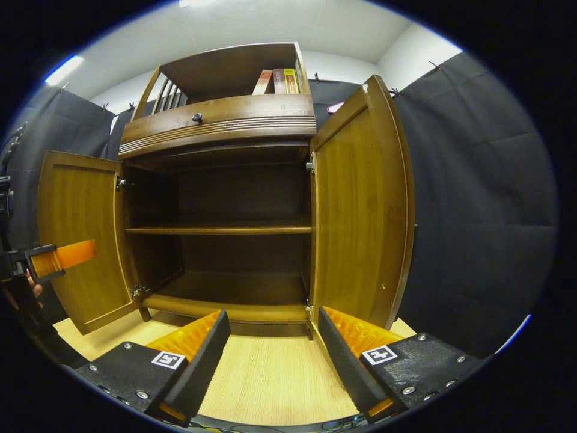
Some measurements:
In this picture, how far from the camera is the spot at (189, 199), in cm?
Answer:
50 cm
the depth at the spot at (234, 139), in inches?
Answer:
10 in
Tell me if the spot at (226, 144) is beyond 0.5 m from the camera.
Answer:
nope
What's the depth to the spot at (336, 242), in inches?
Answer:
8 in
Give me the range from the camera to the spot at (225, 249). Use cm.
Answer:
52 cm
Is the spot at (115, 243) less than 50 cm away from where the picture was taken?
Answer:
yep
